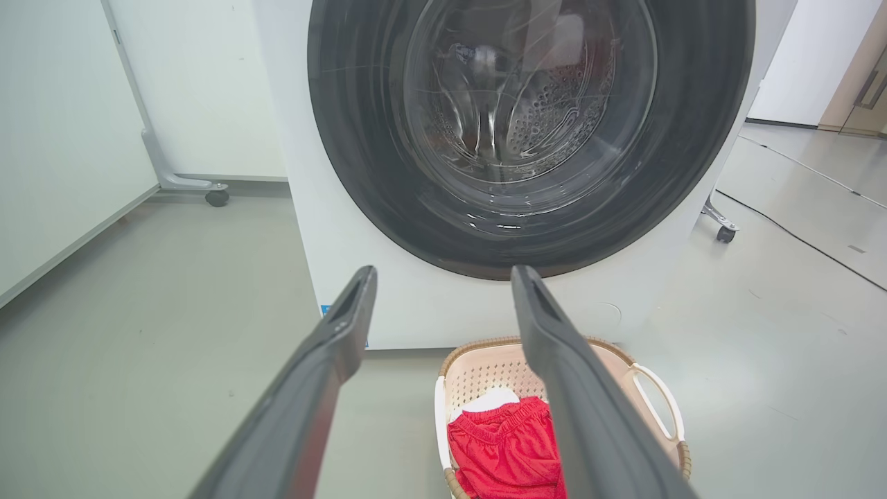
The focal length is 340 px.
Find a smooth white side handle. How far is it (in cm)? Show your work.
Position in the image: (679, 434)
Endpoints: (638, 364), (683, 439)
Span in pixels = √((683 - 638)² + (439 - 364)²) = 87 px
Actual span ≈ 10.8 cm
Distance from the camera = focal length · actual span / span in pixels = 340 · 10.8 / 87 = 42.2 cm
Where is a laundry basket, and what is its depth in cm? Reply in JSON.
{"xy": [485, 364], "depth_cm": 52.9}
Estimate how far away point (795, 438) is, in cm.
60.3
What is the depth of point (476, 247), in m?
0.482
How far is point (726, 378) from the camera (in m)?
0.712
